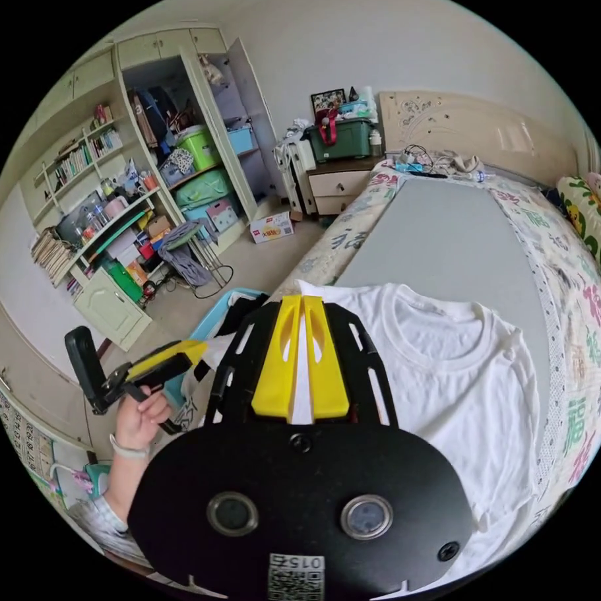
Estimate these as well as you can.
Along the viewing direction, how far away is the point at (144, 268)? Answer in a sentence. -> Its depth is about 1.97 metres.
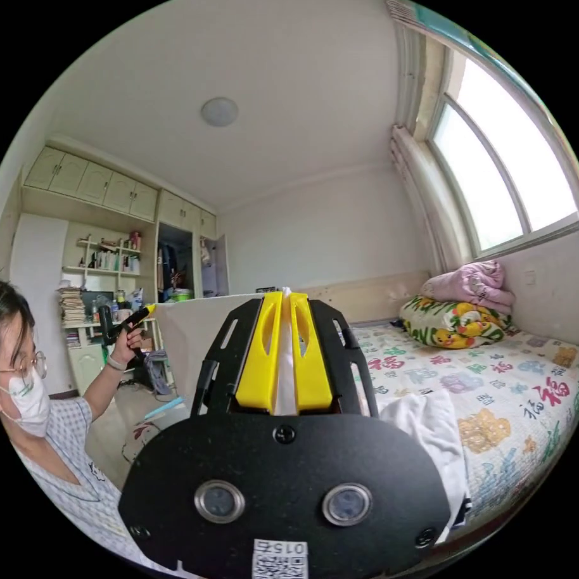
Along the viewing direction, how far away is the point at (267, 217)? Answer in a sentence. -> Its depth is about 3.80 metres.
